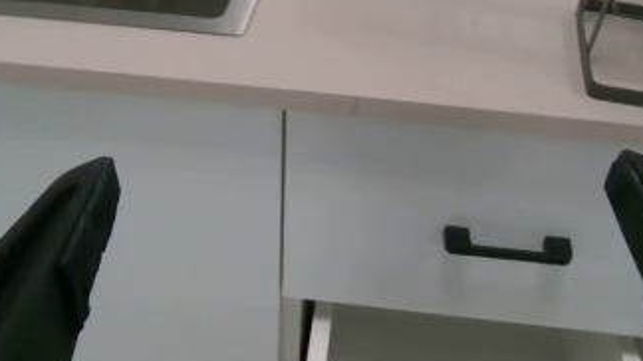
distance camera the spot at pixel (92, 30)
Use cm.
The depth of the spot at pixel (92, 30) is 49.5 cm.
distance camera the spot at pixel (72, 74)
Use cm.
The depth of the spot at pixel (72, 74) is 45.1 cm.
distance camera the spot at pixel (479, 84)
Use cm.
The depth of the spot at pixel (479, 84) is 46.3 cm.
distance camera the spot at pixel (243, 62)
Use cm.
The depth of the spot at pixel (243, 62) is 46.9 cm.
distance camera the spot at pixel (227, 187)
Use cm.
The depth of the spot at pixel (227, 187) is 52.1 cm.
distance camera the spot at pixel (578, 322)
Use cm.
The depth of the spot at pixel (578, 322) is 58.7 cm.
